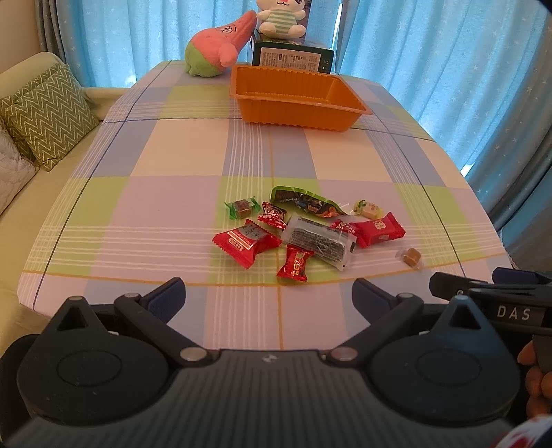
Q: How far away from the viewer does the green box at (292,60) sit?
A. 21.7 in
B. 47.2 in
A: A. 21.7 in
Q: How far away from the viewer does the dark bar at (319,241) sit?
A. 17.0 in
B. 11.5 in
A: B. 11.5 in
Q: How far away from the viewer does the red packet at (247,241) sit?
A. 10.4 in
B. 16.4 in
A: A. 10.4 in
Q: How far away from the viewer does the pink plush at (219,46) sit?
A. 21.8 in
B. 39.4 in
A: A. 21.8 in
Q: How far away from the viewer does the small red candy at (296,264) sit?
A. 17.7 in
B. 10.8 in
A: B. 10.8 in
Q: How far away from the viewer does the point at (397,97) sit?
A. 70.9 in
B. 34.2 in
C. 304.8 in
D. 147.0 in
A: B. 34.2 in
